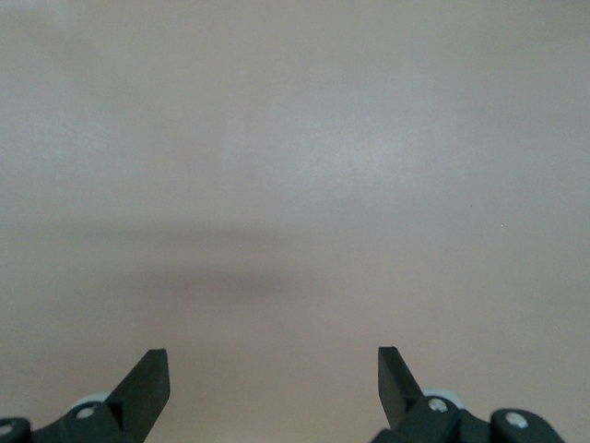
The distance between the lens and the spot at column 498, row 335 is 0.648 m.
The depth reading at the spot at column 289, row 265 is 0.640 m.
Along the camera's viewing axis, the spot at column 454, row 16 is 0.589 m out.
